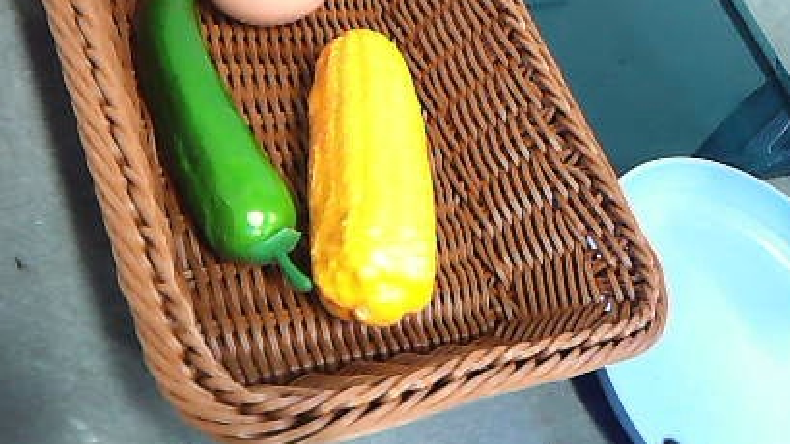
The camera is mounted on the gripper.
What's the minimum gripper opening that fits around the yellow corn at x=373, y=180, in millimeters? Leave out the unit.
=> 45
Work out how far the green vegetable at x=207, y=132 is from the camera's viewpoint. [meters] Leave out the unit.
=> 0.307
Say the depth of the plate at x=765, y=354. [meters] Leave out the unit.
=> 0.434
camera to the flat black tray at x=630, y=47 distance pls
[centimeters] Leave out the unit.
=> 51.5
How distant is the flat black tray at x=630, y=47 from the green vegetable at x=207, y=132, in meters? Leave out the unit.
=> 0.296
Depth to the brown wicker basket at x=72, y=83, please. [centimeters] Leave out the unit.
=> 26.6
